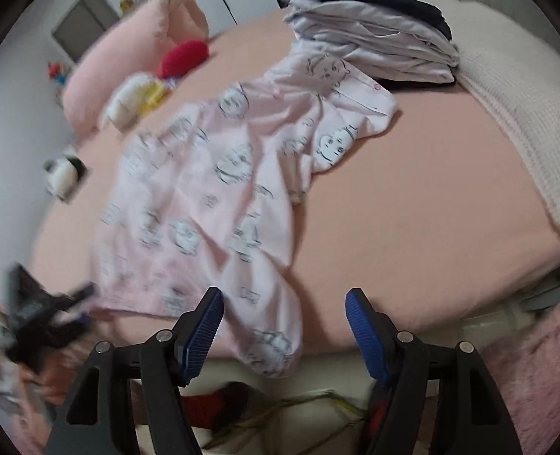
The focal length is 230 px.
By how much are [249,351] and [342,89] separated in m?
0.249

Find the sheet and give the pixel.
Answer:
(412, 213)

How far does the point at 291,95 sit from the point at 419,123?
12.8 centimetres

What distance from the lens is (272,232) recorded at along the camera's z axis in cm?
15.3

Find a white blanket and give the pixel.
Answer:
(523, 121)

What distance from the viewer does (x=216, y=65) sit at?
482 millimetres

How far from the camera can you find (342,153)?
0.180m

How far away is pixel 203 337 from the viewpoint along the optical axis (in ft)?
0.268

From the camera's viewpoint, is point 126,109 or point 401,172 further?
point 126,109

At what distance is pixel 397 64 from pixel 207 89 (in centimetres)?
37.1

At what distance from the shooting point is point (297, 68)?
0.194 m

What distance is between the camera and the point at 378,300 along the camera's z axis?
0.127 meters

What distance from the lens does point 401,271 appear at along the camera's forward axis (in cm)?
12.9

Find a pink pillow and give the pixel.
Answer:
[135,54]

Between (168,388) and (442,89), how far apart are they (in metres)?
0.348

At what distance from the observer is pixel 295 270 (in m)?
0.151

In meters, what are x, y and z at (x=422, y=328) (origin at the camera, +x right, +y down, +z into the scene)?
(0.091, 0.063, 0.116)

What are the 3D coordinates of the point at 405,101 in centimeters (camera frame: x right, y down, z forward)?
(13.6, -14.0, 19.6)

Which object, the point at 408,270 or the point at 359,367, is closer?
the point at 408,270

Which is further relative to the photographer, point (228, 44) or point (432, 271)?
point (228, 44)

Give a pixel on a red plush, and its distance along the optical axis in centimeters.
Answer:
(182, 56), 51.2 centimeters
